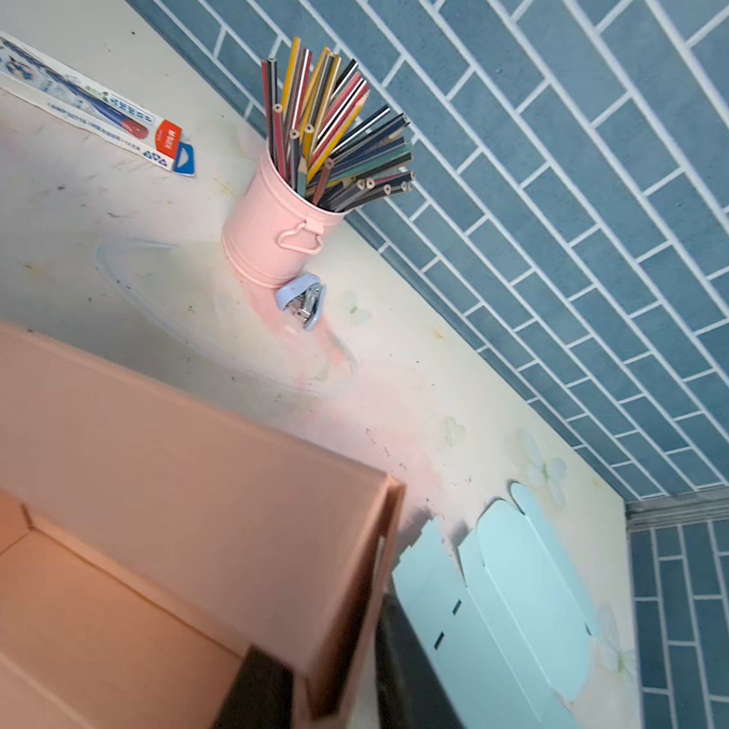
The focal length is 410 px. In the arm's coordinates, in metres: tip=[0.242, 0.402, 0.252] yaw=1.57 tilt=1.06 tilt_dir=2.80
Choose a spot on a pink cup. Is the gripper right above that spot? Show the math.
Pink cup: at (276, 229)
Spot straight below the gripper: (140, 618)
Error right in the picture: about 0.045 m
Error up in the picture: about 0.293 m
Picture right, in the arm's axes = (cos(yaw), sin(yaw)) = (cos(1.57), sin(1.57)) = (0.001, 1.000)
Picture up, in the arm's axes = (-sin(yaw), cos(yaw)) = (-1.000, 0.001)
Move = error right * picture right + error up * picture up = 0.045 * (0.001, 1.000) + 0.293 * (-1.000, 0.001) = (-0.293, 0.045) m
New position = tip + move = (0.242, 0.402) + (-0.293, 0.045) = (-0.051, 0.447) m
Distance to move = sqrt((-0.293)^2 + 0.045^2) = 0.296 m
Lined up (within 0.02 m)? 0.296 >= 0.02, so no
